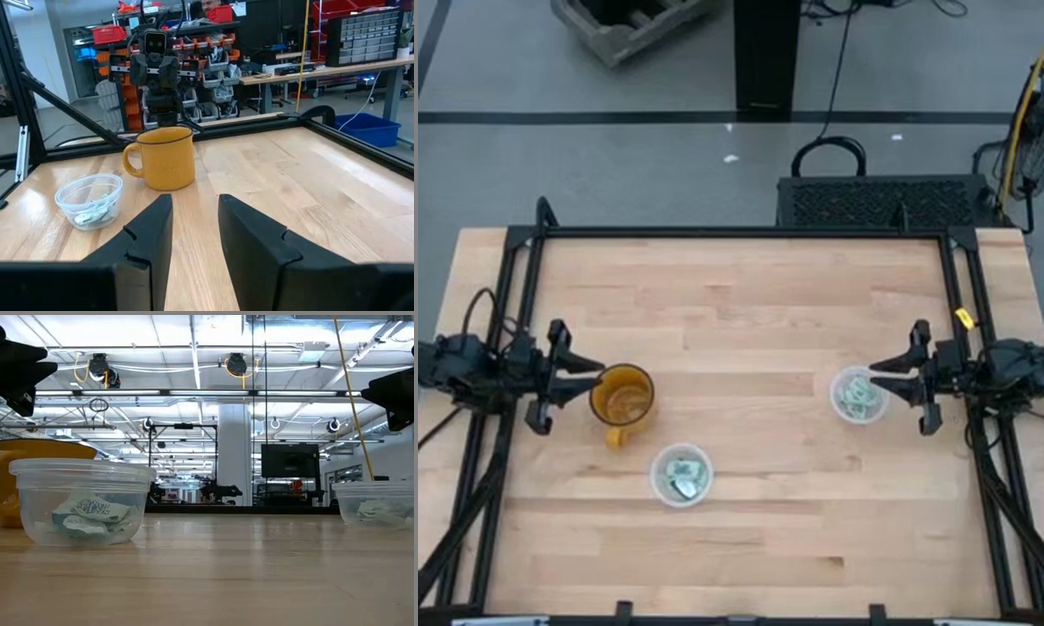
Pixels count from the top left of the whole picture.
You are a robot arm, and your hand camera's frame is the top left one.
Q: From the tips of the fingers, how far forward along the approach axis is the mug seen at <166, 157>? [millimetres]
A: 354 millimeters
Q: How far sideways must you move the gripper to be aligned with the mug seen at <166, 157>? [millimetres]
A: left by 14 millimeters
